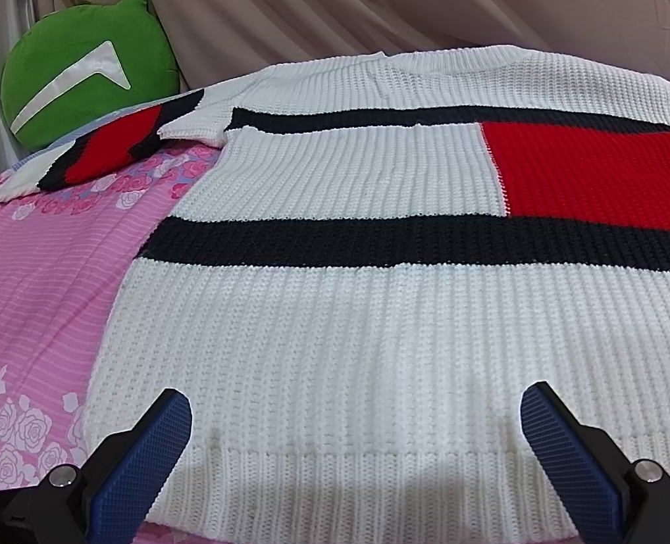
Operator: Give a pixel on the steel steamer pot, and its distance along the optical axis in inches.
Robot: I don't see the steel steamer pot anywhere in the frame.
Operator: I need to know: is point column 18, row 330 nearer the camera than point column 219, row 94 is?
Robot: yes
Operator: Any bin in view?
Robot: no
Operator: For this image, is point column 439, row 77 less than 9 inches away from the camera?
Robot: no
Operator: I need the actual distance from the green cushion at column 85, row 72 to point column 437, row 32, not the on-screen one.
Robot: About 23.4 inches, straight-line.
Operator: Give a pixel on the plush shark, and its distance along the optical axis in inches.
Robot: I can't see the plush shark here.
